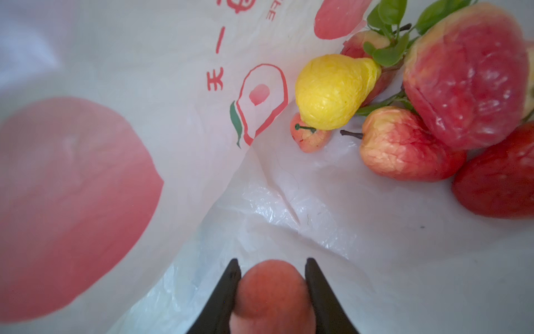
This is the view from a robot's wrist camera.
the round orange-red fruit seen at (x=272, y=295) or the glossy fake fruits seen at (x=405, y=145) in front ... round orange-red fruit
width of the yellow pear seen at (x=332, y=92) in scene (cm) ... 5.4
